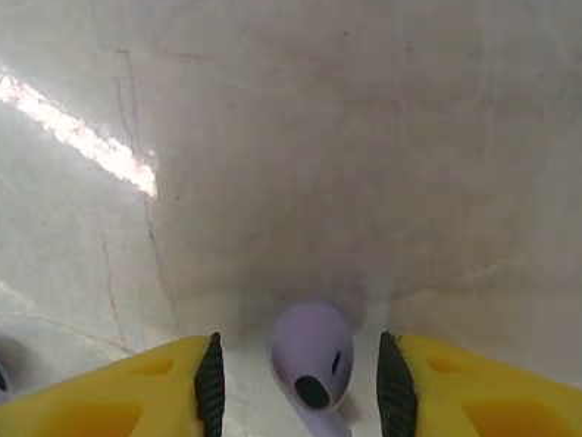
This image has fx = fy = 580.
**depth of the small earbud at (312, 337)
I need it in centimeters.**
8.8 centimeters.

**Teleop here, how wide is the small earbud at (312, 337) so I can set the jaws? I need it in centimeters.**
1.1 centimeters.

